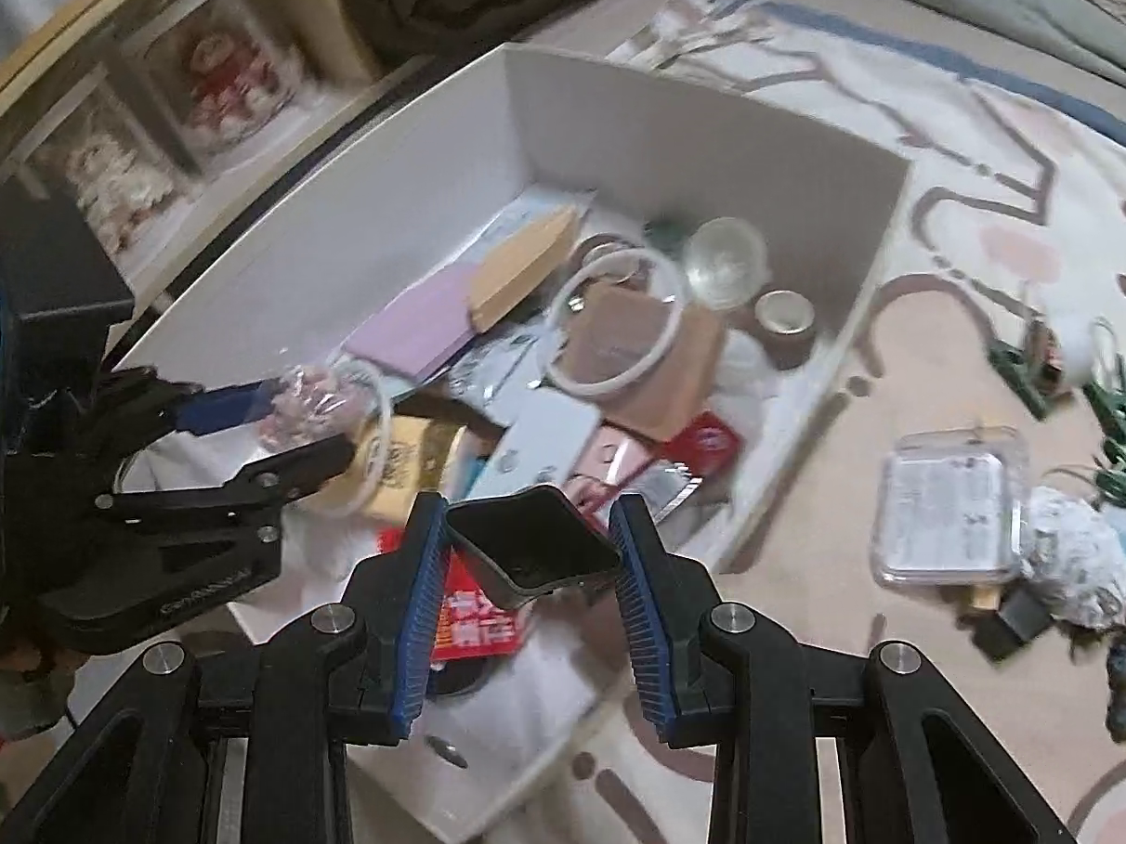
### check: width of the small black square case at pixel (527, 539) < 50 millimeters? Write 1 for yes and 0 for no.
1

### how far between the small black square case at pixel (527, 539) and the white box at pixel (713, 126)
That's roughly 25.1 centimeters.

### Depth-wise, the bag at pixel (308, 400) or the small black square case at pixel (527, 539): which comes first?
It's the small black square case.

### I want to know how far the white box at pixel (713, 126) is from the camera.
Depth: 27.3 centimeters.

